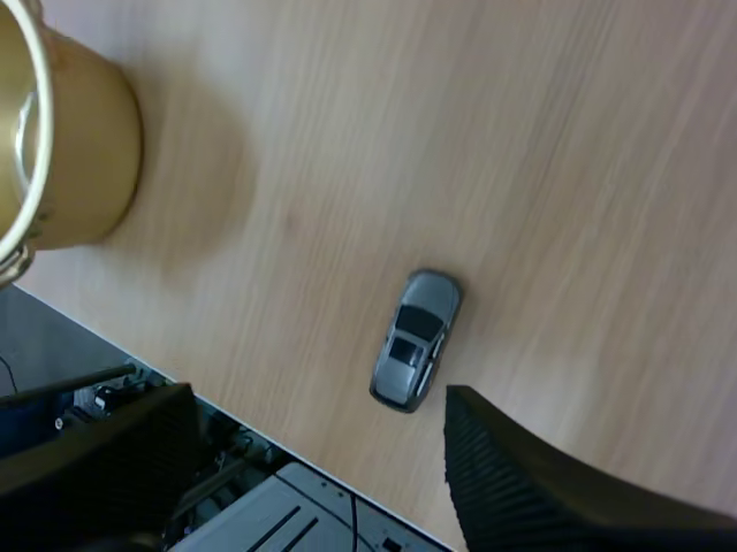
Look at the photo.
Measured end to end, the car near (405,368) is approximately 0.066m.
The car near (405,368) measures 0.025m across.
Along the camera's viewing axis, the car near (405,368) is 0.201m out.
